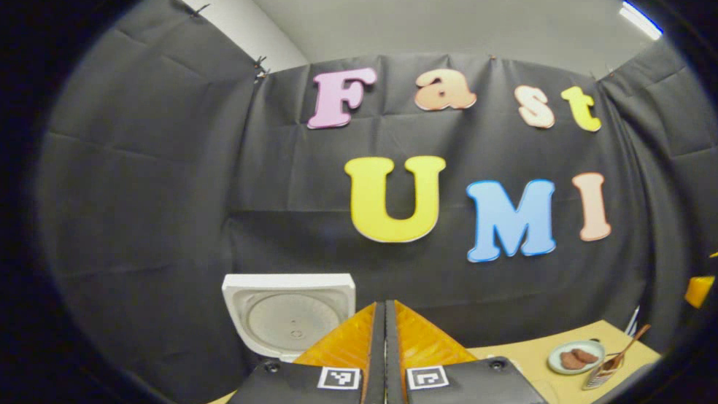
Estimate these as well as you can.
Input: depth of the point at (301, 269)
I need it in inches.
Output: 35.4
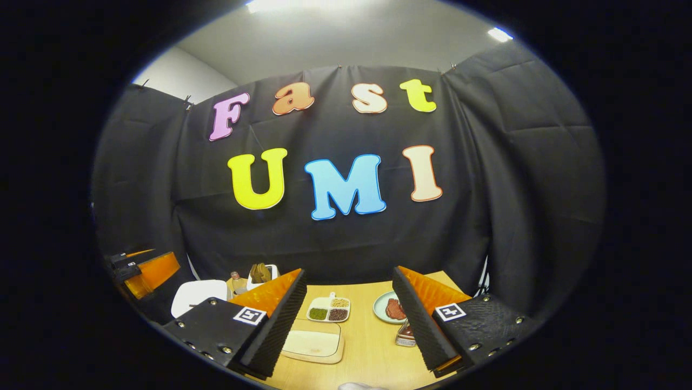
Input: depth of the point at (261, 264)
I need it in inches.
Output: 22.1
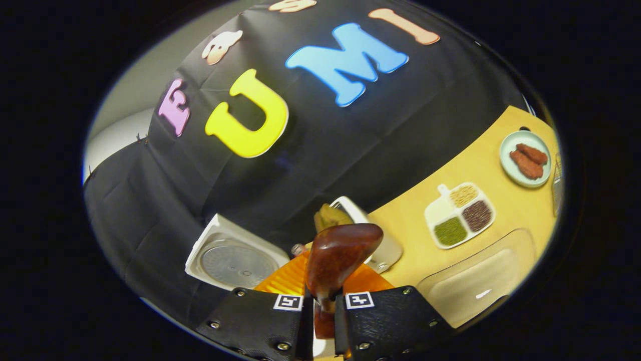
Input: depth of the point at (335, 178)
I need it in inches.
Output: 21.7
